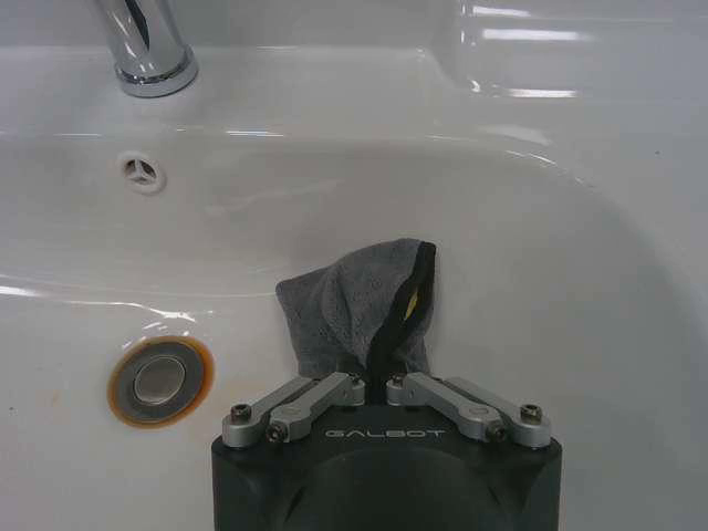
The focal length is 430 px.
Let me know the depth of the drain seen at (160, 379). Give it in mm. Just the number. 306
How far from the camera would you say the spot at pixel (99, 221) is, in mm? Just the number. 300
does the spot at pixel (189, 157) sit further than 480 mm away from the lens nope
